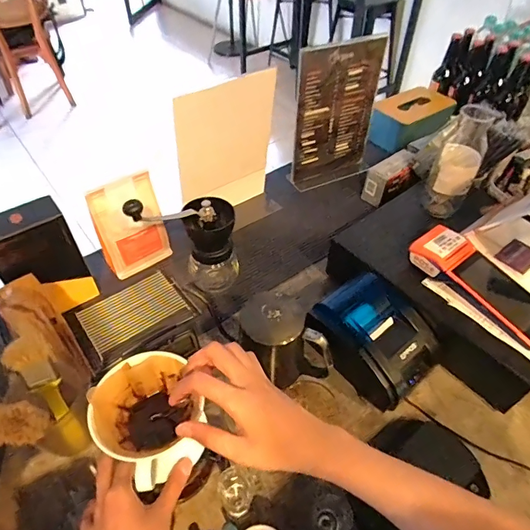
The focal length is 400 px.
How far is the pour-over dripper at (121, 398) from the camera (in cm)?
44.3
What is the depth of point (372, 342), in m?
0.573
